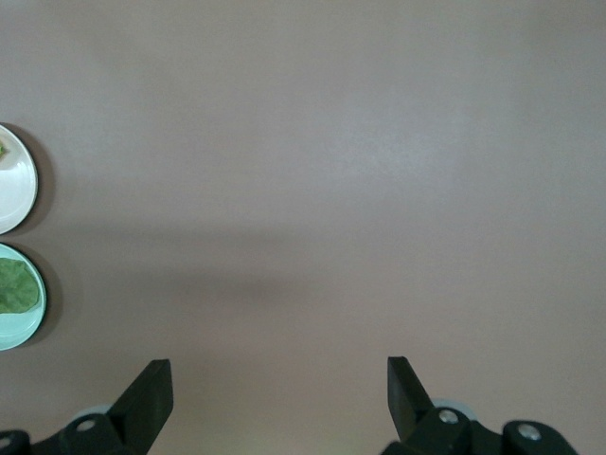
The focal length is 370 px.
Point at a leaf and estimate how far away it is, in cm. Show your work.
Pixel: (20, 293)
Edge pixels: (19, 261), (19, 312)
Size in the image = 312 - 261 = 51 px
Actual size ≈ 9.2 cm
Depth = focal length × actual size / size in the image = 370 × 9.2 / 51 = 66.7 cm
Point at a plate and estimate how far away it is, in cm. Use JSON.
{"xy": [17, 168], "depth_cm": 62.1}
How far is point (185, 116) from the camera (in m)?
0.613
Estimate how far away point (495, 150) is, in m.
0.600
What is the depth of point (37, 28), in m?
0.606
